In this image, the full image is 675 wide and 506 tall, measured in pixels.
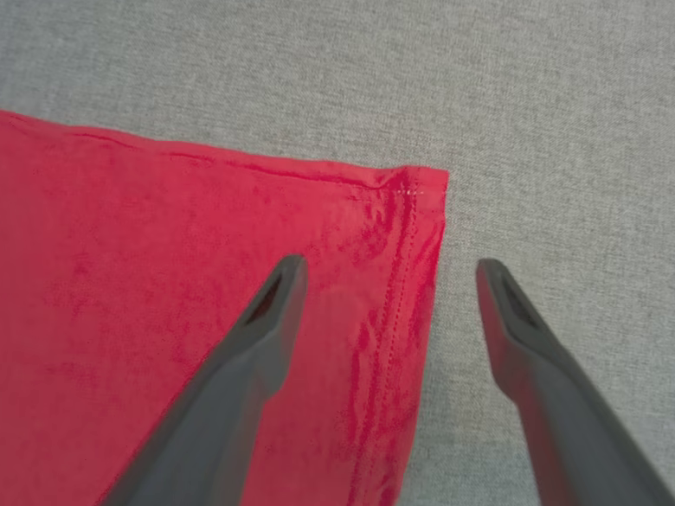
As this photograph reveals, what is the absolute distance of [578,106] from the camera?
0.556ft

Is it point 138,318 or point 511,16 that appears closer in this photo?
point 138,318

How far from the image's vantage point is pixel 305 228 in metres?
0.158

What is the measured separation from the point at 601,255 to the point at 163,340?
0.541ft

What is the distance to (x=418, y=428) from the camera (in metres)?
0.154

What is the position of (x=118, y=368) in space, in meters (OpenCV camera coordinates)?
(-0.070, 0.037, 0.143)

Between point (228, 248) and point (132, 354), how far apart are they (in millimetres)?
45

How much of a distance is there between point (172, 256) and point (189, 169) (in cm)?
3.2

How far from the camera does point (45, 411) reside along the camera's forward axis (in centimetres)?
13.8

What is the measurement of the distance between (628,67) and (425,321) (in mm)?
147

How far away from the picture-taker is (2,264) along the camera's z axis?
0.478 ft

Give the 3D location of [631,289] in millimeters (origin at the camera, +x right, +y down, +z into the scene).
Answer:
(117, 15, 161)

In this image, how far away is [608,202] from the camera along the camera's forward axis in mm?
164

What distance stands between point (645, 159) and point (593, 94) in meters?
0.036

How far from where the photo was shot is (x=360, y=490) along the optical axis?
0.152 metres

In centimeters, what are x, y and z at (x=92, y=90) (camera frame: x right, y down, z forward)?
(-9.3, -6.2, 16.5)

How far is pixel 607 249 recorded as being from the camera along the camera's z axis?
6.39 inches

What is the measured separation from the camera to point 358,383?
0.155 meters

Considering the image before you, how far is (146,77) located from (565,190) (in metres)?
0.171
